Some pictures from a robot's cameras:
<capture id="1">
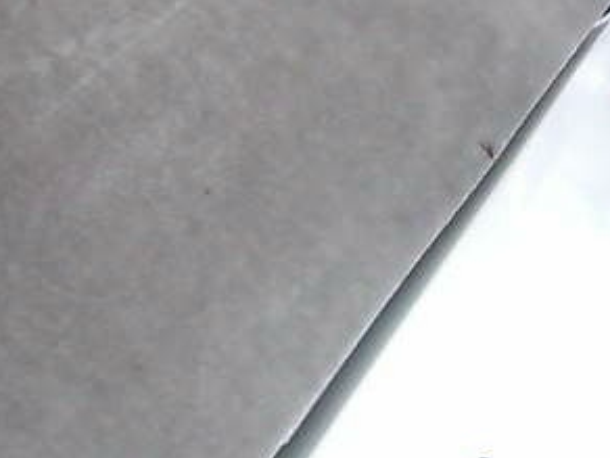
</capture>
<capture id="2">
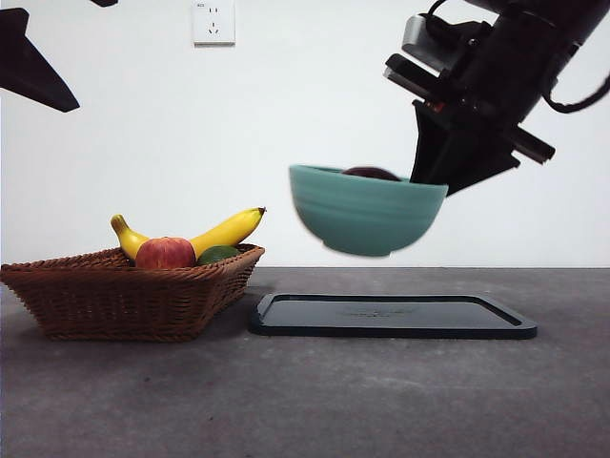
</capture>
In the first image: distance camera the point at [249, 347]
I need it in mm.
348 millimetres.
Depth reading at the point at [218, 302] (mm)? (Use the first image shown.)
345 millimetres.
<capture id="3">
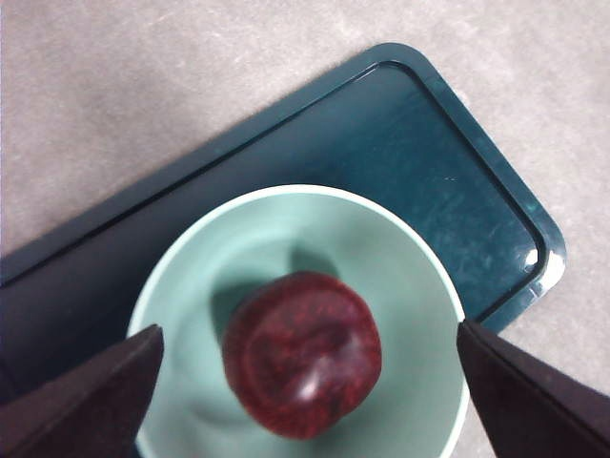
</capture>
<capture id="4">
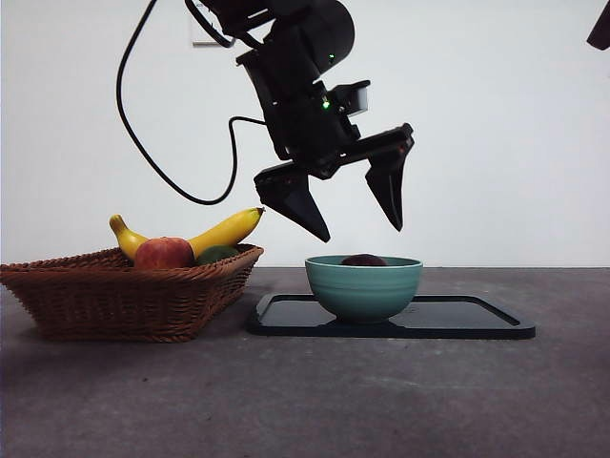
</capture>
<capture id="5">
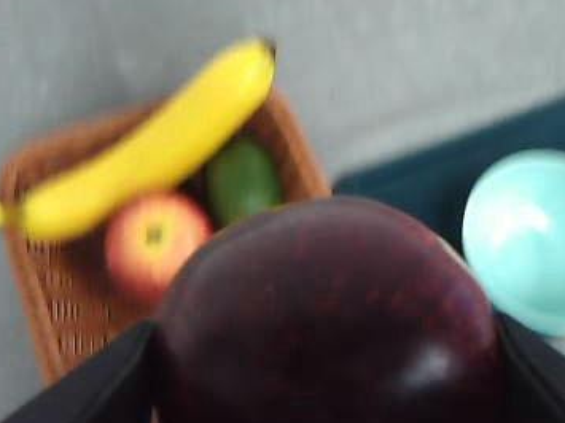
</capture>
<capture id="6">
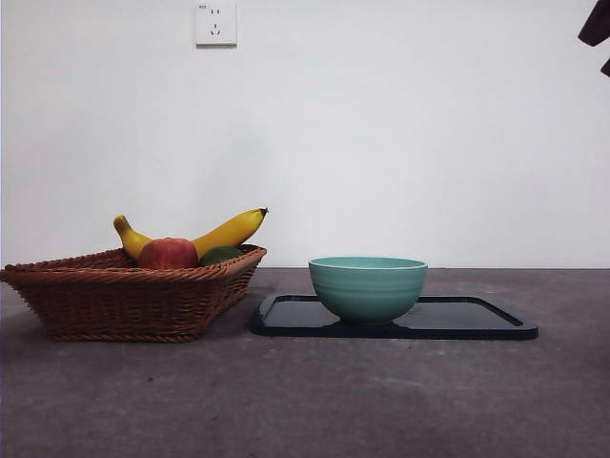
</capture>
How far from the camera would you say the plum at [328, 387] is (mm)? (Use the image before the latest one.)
96 millimetres.
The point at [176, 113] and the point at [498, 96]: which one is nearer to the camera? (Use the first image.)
The point at [176, 113].
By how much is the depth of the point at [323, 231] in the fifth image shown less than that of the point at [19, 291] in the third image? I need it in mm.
83 millimetres.
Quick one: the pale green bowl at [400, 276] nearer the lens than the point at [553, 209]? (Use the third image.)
Yes.
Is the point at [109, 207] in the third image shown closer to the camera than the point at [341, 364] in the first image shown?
Yes.
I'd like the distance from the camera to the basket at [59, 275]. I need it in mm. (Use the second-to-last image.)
472 millimetres.
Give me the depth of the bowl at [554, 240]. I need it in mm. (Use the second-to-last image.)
513 millimetres.
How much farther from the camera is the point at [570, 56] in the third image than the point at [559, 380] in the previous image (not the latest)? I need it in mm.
182 millimetres.
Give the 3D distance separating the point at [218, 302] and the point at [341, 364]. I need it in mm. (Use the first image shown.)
61 millimetres.
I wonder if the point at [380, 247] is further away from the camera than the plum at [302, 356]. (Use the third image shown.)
Yes.
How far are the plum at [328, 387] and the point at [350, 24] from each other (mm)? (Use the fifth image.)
532 millimetres.
